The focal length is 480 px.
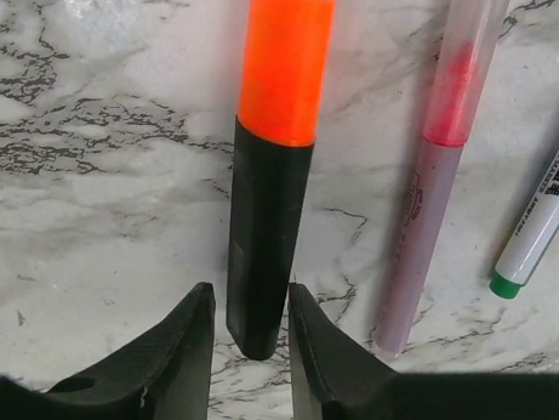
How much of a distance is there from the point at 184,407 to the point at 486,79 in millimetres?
113

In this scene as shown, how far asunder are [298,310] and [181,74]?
7.0 centimetres

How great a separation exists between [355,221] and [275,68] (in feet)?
0.194

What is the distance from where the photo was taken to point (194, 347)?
102 mm

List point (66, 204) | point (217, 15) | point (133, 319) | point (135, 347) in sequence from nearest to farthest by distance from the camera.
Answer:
point (135, 347) → point (217, 15) → point (66, 204) → point (133, 319)

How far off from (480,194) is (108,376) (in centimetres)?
11.9

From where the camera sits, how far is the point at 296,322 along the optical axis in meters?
0.109

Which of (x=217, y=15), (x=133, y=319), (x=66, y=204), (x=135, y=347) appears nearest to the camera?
(x=135, y=347)

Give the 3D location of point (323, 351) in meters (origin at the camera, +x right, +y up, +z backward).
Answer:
(0.008, -0.027, -0.088)

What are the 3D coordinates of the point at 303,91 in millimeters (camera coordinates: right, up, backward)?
(6, 28, -115)

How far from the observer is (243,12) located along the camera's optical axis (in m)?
0.123

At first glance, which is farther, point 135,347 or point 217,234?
point 217,234

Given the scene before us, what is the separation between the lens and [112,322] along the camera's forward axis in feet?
0.560

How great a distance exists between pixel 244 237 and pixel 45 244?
0.229 feet

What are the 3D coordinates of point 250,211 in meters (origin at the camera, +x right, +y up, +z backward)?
(-0.008, -0.001, -0.132)

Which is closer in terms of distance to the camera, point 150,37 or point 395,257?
point 150,37

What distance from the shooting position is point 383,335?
164 mm

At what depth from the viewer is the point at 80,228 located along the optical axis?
15.2 centimetres

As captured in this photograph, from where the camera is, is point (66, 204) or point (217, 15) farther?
point (66, 204)

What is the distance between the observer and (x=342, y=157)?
5.56 inches

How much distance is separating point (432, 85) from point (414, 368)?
109 millimetres

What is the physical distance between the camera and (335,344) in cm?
9.2

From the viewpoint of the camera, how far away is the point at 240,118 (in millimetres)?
124
